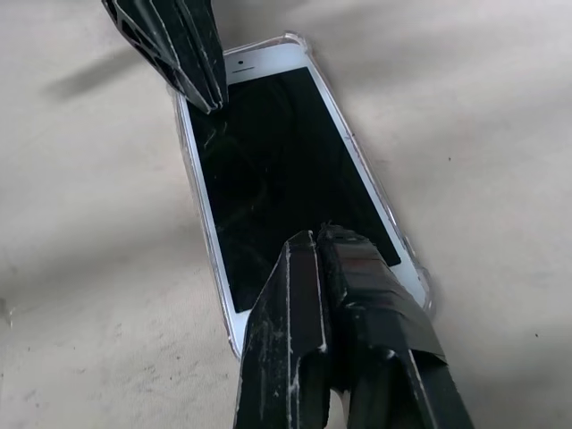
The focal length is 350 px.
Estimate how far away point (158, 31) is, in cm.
10.2
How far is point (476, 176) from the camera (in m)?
0.112
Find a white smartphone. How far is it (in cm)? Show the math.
Location: (277, 165)
Endpoints: (201, 210), (368, 168)
Apparent span = √((368 - 201)² + (210 - 168)²) = 172 px
Physical span ≈ 5.6 cm
Depth = focal length · physical span / apparent span = 350 · 5.6 / 172 = 11.4 cm
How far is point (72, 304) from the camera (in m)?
0.105
